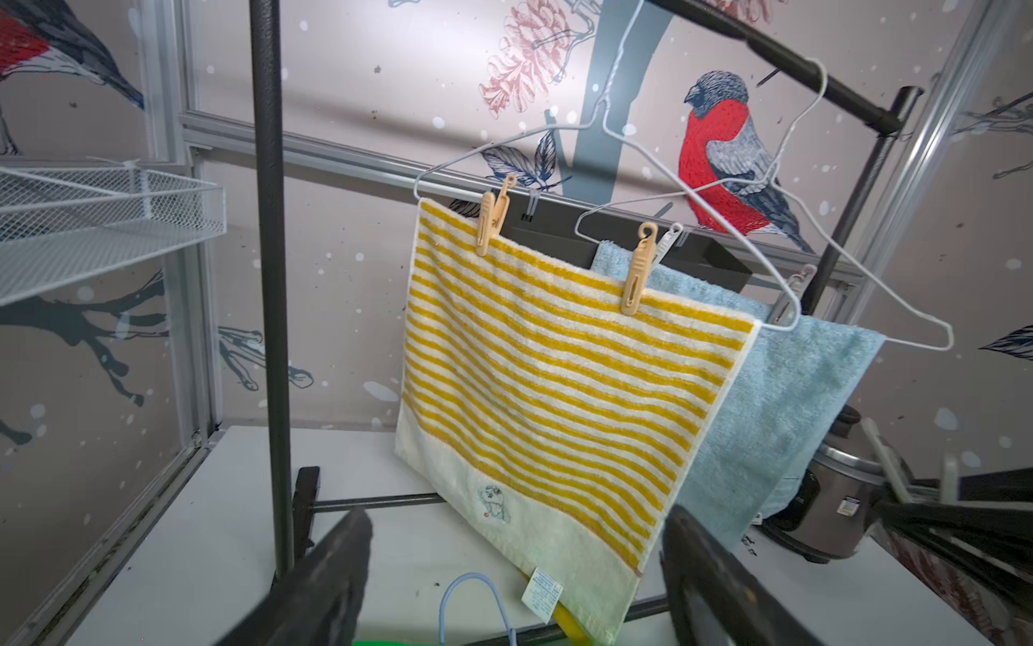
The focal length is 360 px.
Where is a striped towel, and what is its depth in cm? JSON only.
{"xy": [561, 400], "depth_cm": 34.9}
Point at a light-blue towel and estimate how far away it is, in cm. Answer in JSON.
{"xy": [805, 366], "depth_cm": 39.9}
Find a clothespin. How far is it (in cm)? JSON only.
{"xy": [643, 254], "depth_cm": 27.5}
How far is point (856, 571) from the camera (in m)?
0.581
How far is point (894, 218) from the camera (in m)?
0.717
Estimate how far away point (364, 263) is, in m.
0.589
